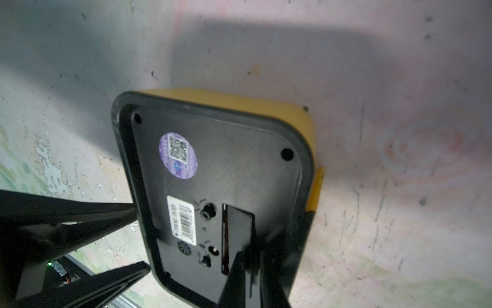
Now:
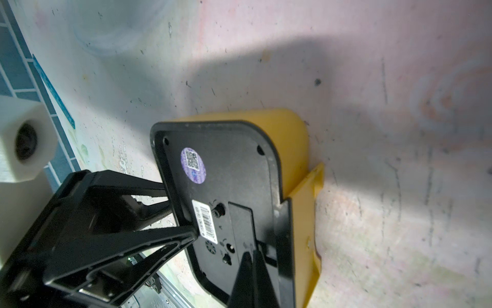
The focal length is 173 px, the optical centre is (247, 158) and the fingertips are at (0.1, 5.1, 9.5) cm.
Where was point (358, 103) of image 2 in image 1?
[337, 135]
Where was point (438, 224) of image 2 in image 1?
[381, 236]
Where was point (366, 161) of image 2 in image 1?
[337, 184]
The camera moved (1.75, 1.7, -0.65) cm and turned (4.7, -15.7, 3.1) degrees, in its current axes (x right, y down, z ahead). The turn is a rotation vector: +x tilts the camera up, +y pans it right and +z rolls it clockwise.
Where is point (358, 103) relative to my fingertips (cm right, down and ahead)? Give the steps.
Match in image 1: (337, 135)
Lens distortion: small
Corrected for the turn = (337, 135) rotated by (-4.7, 15.7, -3.1) degrees = (407, 139)
Parallax in x = 407 - 358 = 49 px
Pixels from centre = 407 - 247 = 160 px
Depth = (focal length * move right - pixels from centre * move ahead) / parallax = (173 * 1.75 - 160 * (-0.65)) / 49 = (302.75 - (-104)) / 49 = 406.75 / 49 = 8.3 cm
Right of the camera = (x - centre x) * depth / focal length = (358 - 247) * 8.3 / 173 = 5.3 cm
Down from the camera = (y - centre y) * depth / focal length = (103 - 158) * 8.3 / 173 = -2.6 cm
Offset = (right, down, depth) - fingertips = (5.3, -2.6, 8.3) - (0.1, 5.1, 9.5) = (5.2, -7.7, -1.2) cm
Between the fingers? no
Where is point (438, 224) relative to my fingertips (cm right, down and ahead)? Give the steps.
Match in image 1: (381, 236)
Lens distortion: small
Corrected for the turn = (381, 236) rotated by (-4.7, 15.7, -3.1) degrees = (499, 273)
Parallax in x = 499 - 438 = 61 px
Pixels from centre = 499 - 247 = 252 px
Depth = (focal length * move right - pixels from centre * move ahead) / parallax = (173 * 1.75 - 252 * (-0.65)) / 61 = (302.75 - (-163.8)) / 61 = 466.55 / 61 = 7.6 cm
Right of the camera: about 8.4 cm
Down from the camera: about 2.7 cm
Offset = (right, down, depth) - fingertips = (8.4, 2.7, 7.6) - (0.1, 5.1, 9.5) = (8.3, -2.4, -1.9) cm
Between the fingers? no
